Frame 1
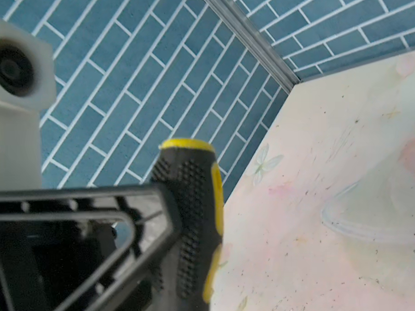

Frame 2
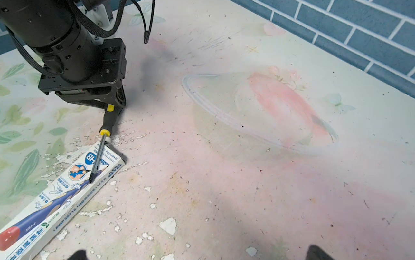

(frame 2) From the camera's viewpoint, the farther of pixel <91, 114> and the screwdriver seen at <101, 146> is pixel <91, 114>.
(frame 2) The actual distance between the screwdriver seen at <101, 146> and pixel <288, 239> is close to 26.5 cm.
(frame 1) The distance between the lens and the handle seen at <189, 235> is 8.9 cm.
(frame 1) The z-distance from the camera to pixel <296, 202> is 49.2 cm.
